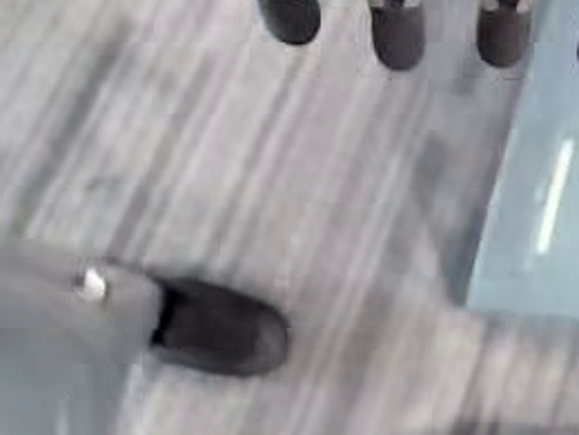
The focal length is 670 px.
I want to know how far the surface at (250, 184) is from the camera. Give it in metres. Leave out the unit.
0.631

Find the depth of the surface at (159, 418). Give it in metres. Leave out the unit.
0.610

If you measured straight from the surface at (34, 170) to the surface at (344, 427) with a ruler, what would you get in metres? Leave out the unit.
0.343

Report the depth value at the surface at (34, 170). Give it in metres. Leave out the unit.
0.608

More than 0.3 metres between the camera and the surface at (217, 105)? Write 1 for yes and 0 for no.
1

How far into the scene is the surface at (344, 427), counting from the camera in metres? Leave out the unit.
0.634

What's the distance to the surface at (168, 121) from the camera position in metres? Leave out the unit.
0.624

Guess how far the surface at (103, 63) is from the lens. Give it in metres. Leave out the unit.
0.621

